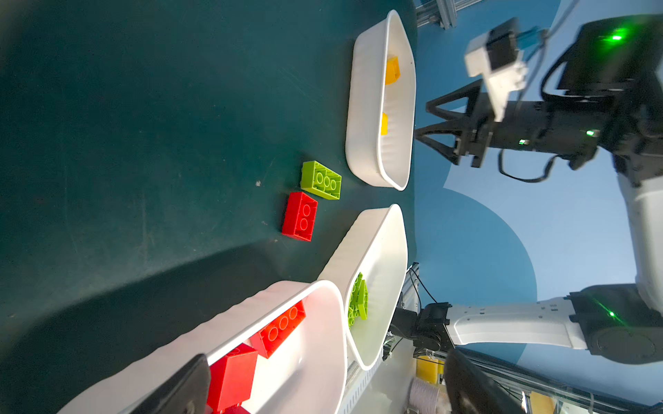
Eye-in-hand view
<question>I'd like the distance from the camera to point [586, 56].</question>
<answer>I'd say 24.7 cm.</answer>
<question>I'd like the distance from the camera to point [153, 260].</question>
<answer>I'd say 16.7 cm.</answer>
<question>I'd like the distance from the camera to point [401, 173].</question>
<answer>I'd say 45.7 cm.</answer>
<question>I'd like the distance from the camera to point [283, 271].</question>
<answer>I'd say 27.5 cm.</answer>
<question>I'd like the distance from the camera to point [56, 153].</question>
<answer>I'd say 12.7 cm.</answer>
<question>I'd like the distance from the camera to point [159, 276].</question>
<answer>I'd say 17.1 cm.</answer>
